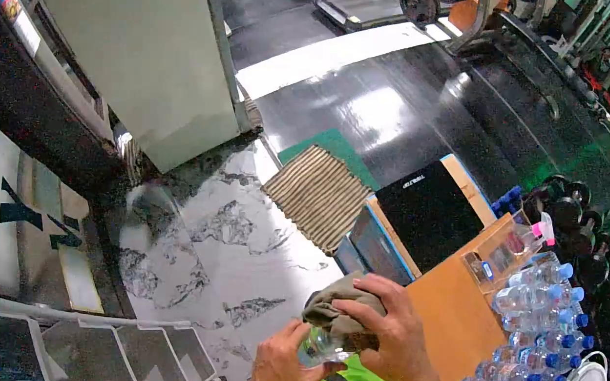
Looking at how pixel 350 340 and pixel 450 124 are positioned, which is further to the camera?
pixel 450 124

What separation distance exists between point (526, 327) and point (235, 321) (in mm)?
1232

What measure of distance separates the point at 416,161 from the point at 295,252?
2.992 feet

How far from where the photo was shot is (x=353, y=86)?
1.92 metres

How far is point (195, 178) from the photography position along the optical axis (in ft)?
5.42

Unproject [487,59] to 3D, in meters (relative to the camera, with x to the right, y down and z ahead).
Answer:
(1.647, -1.292, 2.228)

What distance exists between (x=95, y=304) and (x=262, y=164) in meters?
1.15

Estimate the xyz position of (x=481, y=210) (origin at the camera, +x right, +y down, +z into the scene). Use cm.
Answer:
(53.4, 4.8, 79.7)

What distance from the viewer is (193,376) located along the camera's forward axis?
1.08 metres

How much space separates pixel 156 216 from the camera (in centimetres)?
155.7

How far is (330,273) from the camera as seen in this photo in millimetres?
1418

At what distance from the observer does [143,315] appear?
1321 mm

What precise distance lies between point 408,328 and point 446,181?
2.129 ft

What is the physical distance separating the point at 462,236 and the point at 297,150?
1166 millimetres

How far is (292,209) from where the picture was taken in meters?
1.55

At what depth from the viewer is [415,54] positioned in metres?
2.10

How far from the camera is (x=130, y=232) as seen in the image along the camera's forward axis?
1536mm

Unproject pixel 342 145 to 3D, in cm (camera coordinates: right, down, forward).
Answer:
(22.1, -26.7, 175.5)

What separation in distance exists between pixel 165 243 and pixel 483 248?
4.952ft
